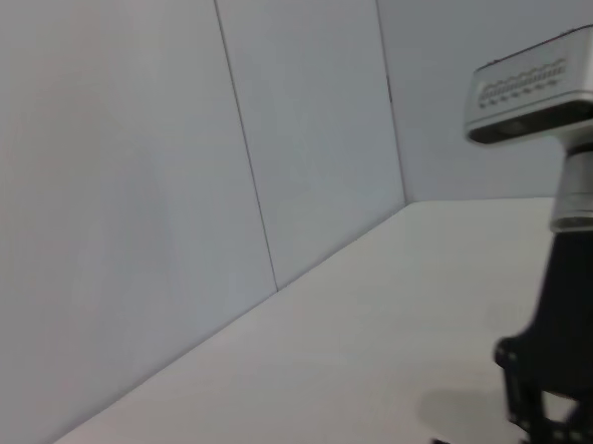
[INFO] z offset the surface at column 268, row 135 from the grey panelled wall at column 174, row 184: 125 mm
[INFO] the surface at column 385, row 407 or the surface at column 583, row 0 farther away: the surface at column 583, row 0
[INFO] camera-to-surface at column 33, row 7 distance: 525 mm
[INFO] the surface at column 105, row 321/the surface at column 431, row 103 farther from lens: the surface at column 431, row 103
